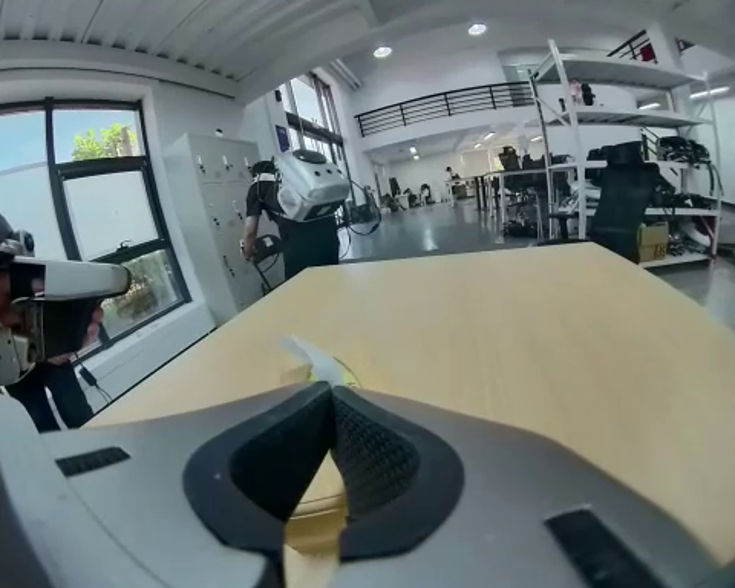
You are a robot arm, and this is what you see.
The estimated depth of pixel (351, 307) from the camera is 0.51 meters.
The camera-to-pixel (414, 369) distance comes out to 0.31 meters.
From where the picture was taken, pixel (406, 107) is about 4.05 meters away.
